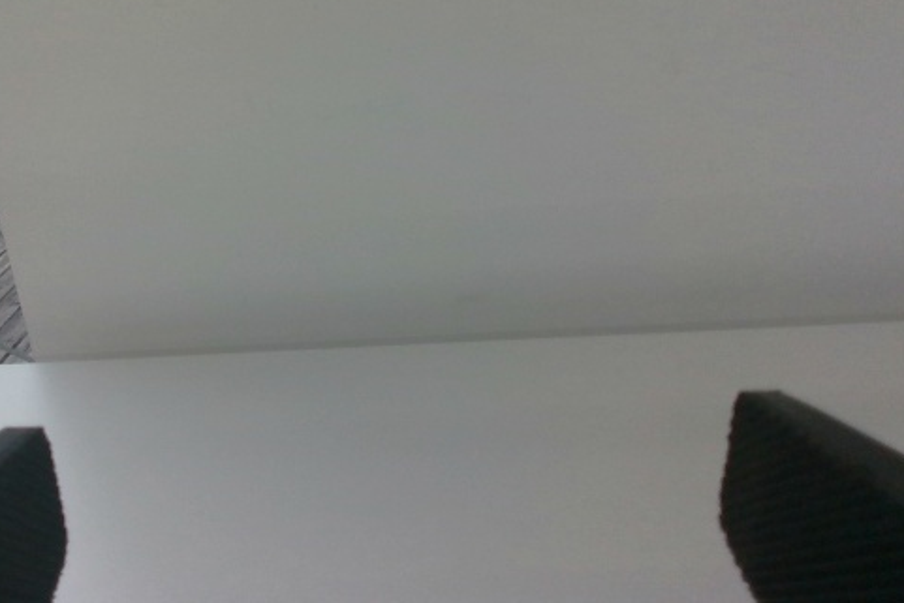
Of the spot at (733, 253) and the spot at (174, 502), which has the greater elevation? The spot at (733, 253).
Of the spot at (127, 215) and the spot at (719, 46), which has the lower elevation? The spot at (127, 215).
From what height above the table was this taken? About 11.0 inches.
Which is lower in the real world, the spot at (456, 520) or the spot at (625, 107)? The spot at (456, 520).
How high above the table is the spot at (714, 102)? About 5.7 inches.
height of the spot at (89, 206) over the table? About 3.9 inches.
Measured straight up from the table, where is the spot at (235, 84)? About 7.1 inches.
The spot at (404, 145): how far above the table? About 5.1 inches.
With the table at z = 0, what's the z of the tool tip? About 8.2 inches.
